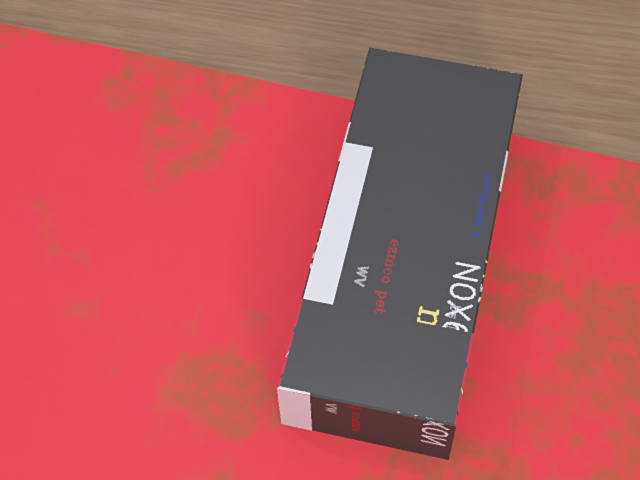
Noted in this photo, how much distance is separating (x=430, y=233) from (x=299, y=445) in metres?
0.099

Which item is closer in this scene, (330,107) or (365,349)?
(365,349)

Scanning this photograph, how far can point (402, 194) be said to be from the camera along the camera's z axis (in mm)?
492

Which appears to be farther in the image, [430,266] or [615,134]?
[615,134]

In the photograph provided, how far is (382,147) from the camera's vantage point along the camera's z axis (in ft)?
1.652

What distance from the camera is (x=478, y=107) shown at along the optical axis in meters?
0.513

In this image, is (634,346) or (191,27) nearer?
(634,346)

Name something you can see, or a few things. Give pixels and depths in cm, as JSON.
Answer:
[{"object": "box", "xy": [402, 255], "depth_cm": 47.8}]

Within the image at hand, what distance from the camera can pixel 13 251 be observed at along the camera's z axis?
1.725 feet

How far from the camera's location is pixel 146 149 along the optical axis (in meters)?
0.551

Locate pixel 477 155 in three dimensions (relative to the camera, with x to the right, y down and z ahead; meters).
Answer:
(0.065, -0.035, 0.501)

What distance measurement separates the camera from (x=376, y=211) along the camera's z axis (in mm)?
488

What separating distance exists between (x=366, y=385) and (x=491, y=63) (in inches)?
7.71

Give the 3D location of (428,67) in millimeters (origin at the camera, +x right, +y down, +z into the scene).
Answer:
(47, -74, 523)

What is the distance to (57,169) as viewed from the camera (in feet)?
1.792

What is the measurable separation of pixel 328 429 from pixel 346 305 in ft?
0.166

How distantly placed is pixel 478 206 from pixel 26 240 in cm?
19.6

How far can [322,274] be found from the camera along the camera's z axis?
0.475 meters
